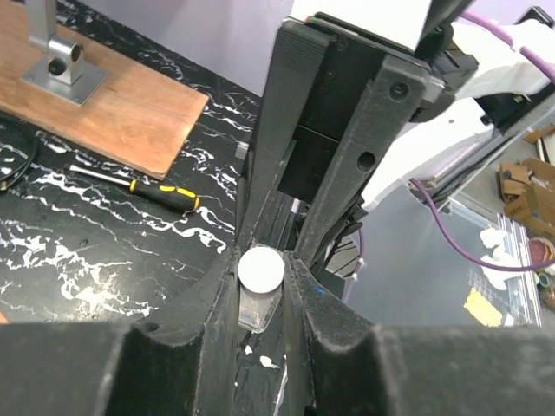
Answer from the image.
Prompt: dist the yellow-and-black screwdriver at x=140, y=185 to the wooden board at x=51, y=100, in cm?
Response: Approximately 20.4 centimeters

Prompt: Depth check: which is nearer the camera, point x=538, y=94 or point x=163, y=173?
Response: Point x=538, y=94

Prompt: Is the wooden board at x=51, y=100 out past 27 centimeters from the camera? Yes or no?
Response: Yes

